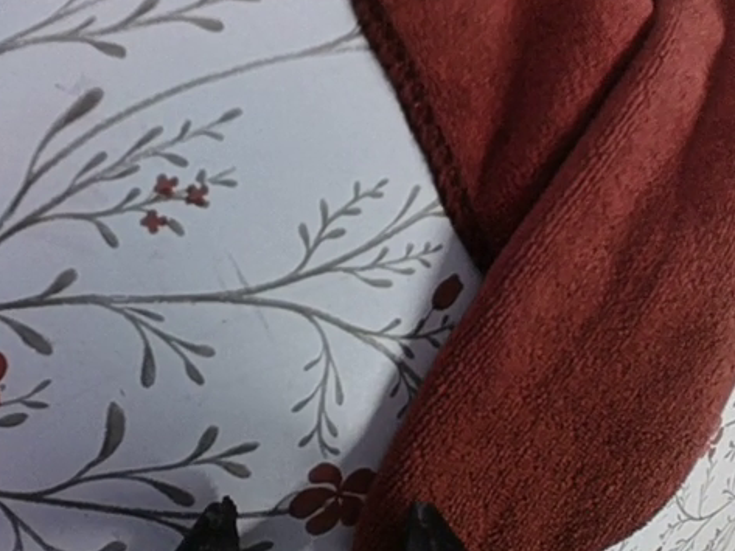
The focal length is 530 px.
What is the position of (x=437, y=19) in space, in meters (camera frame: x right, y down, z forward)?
(0.015, -0.052, 0.098)

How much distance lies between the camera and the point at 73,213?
0.256 ft

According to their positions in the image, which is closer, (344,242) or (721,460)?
(344,242)

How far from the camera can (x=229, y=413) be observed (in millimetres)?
93

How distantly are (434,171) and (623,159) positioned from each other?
4.2 centimetres

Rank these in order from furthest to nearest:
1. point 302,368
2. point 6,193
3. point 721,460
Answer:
point 721,460 → point 302,368 → point 6,193

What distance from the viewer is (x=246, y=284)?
9.2 cm

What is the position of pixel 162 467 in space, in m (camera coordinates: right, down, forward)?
(-0.037, 0.036, 0.088)

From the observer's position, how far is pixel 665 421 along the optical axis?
103mm

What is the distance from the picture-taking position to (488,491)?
103 millimetres

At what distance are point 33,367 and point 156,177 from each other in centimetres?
3.9

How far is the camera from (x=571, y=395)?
10.6 centimetres

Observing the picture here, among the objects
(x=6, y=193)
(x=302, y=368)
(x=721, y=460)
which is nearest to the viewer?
(x=6, y=193)

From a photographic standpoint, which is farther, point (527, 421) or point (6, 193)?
point (527, 421)

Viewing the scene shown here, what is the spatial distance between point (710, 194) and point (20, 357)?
145 millimetres

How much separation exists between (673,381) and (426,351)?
57 millimetres

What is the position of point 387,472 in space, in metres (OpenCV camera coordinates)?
(0.004, 0.039, 0.101)

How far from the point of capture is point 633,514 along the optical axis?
0.102m

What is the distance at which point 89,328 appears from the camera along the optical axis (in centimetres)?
8.1

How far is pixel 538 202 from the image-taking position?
4.12 inches

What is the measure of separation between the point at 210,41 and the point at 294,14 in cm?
1.7
